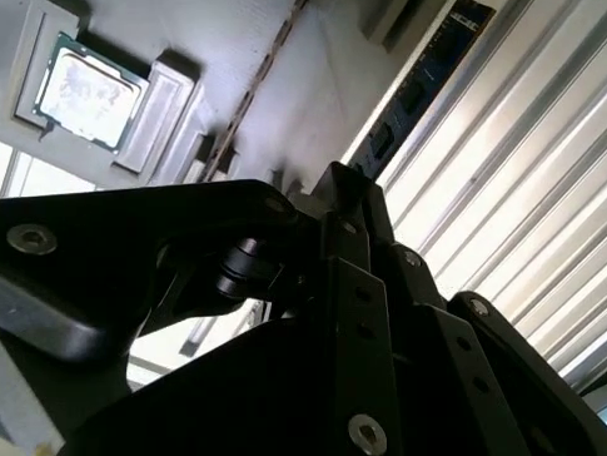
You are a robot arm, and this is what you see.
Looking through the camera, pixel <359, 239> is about 11.5cm away.
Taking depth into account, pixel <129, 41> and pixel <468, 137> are 15.5cm apart.
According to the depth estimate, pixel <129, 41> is 20.2cm from the camera.
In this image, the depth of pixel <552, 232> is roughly 25.8cm.
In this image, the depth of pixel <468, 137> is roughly 23.0cm.
